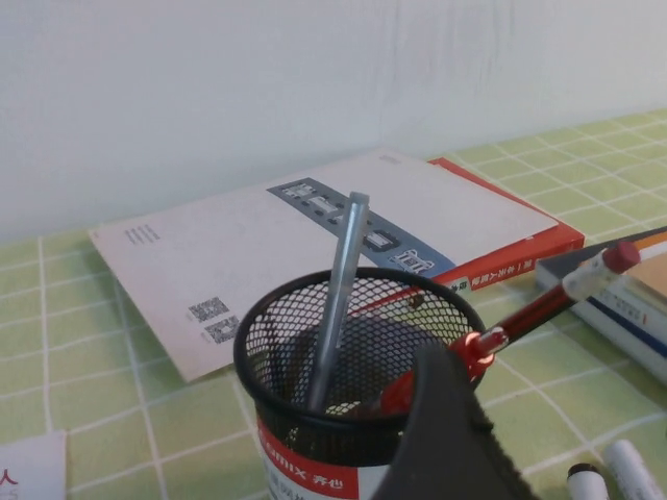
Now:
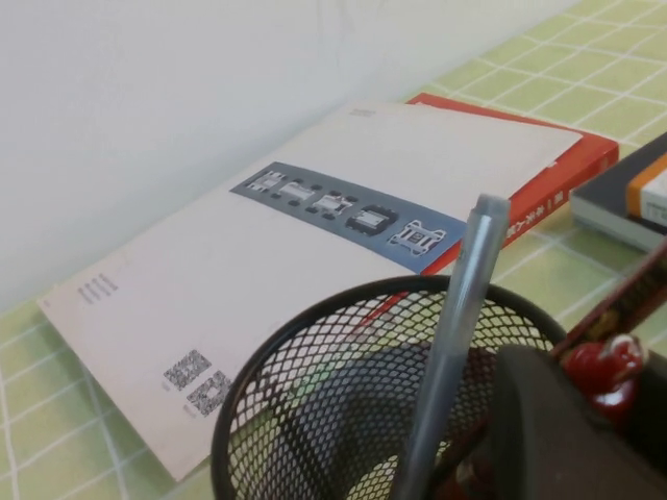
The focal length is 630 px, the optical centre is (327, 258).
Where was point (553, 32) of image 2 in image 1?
[562, 141]
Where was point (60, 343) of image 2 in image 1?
[99, 269]
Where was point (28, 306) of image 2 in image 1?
[76, 234]
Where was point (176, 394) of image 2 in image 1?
[197, 324]
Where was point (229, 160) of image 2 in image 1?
[270, 166]
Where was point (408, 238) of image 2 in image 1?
[404, 260]
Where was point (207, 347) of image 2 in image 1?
[228, 298]
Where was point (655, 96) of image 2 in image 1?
[624, 211]
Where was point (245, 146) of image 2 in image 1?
[287, 158]
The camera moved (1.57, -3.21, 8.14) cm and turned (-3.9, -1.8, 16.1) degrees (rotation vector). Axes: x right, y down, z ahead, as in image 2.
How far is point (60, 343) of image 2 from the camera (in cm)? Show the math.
Same point in image 1: (99, 269)
Lens distortion: small
Without the rotation = (99, 269) rotated by (3.9, 1.8, -16.1) degrees = (127, 286)
Shift in x = 127 - 60 = 67 px
Pixels from centre = 127 - 327 = -200 px
Depth = (focal length * move right - pixels from centre * move ahead) / shift = (630 * 1.57 - (-200) * 8.14) / 67 = (989.1 - (-1628)) / 67 = 2617.1 / 67 = 39.1 cm
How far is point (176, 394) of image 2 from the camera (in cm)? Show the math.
Same point in image 1: (197, 324)
Lens distortion: small
Without the rotation = (197, 324) rotated by (3.9, 1.8, -16.1) degrees = (235, 311)
Shift in y = 311 - 394 = -83 px
Pixels from centre = 311 - 258 = 53 px
Depth = (focal length * move down - pixels from centre * move ahead) / shift = (630 * (-3.21) - 53 * 8.14) / (-83) = (-2022.3 - 431.42) / (-83) = -2453.72 / (-83) = 29.6 cm
